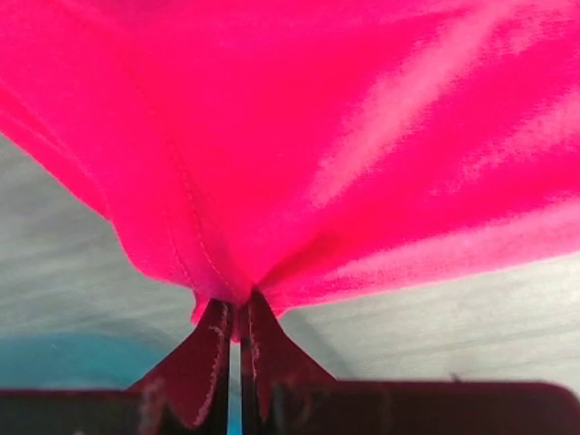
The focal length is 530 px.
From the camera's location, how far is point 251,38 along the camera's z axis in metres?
0.10

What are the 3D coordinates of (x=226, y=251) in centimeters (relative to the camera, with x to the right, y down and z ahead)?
(-1.8, 0.9, 14.4)

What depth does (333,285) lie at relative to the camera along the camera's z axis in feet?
0.52

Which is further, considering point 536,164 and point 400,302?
point 400,302

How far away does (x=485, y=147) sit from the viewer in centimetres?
12.7

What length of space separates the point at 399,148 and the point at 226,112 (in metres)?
0.04

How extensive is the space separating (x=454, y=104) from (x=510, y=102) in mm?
12

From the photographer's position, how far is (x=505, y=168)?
131 millimetres

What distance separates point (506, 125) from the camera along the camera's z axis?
122mm

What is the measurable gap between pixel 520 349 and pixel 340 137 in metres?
0.14

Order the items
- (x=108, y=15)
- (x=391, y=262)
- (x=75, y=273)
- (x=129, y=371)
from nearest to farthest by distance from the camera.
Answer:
(x=108, y=15), (x=391, y=262), (x=75, y=273), (x=129, y=371)

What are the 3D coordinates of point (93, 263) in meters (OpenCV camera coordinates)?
(-0.065, 0.015, 0.168)

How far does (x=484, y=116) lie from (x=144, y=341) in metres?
0.16

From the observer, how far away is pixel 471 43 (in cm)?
10.9

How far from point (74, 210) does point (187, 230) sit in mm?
35

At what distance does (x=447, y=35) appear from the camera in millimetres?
106

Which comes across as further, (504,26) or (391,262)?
(391,262)

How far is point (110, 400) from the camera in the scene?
3.2 centimetres

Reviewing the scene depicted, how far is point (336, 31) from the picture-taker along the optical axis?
104 mm

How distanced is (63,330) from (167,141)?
12.3 centimetres

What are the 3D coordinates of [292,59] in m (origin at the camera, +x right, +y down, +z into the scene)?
(0.000, -0.032, 0.108)

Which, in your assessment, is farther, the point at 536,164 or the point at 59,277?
the point at 59,277

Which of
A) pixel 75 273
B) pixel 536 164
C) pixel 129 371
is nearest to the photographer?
pixel 536 164
